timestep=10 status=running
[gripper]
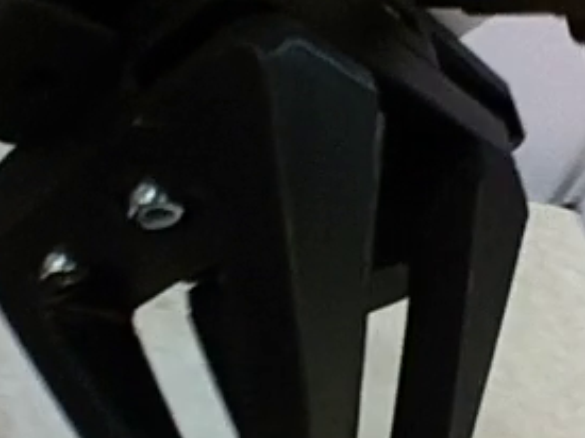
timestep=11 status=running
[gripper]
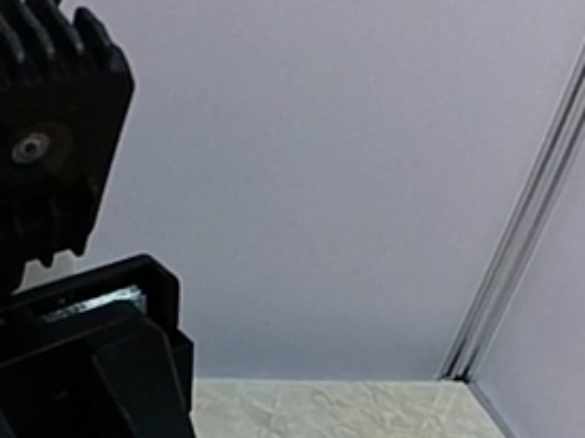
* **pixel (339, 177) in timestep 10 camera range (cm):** 7.8
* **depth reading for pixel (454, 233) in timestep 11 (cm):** 84.5
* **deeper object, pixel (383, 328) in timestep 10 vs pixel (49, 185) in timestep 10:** pixel (383, 328) in timestep 10
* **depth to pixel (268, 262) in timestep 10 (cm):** 7.4
